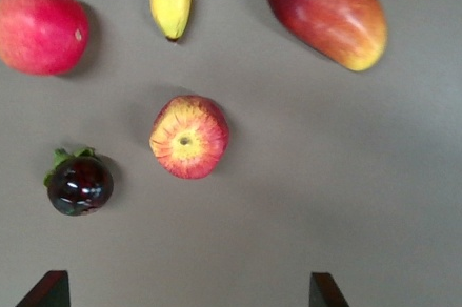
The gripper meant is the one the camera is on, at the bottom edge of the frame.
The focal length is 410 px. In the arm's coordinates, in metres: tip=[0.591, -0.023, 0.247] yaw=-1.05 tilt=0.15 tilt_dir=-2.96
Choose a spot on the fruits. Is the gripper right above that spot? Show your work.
Fruits: at (189, 138)
Where the gripper would land: (214, 160)
Offset right in the picture ≈ -0.019 m
Offset up in the picture ≈ 0.020 m
Picture right, in the arm's axes = (cos(yaw), sin(yaw)) = (cos(-1.05), sin(-1.05)) = (0.498, -0.867)
Picture up, in the arm's axes = (-sin(yaw), cos(yaw)) = (0.867, 0.498)
Move = offset right × picture right + offset up × picture up = -0.019 × (0.498, -0.867) + 0.020 × (0.867, 0.498) = (0.008, 0.026) m
New position = tip + move = (0.591, -0.023) + (0.008, 0.026) = (0.599, 0.003) m
Distance to move = √(0.008² + 0.026²) = 0.027 m
Lined up (within 0.02 m)? 0.027 ≥ 0.02, so no
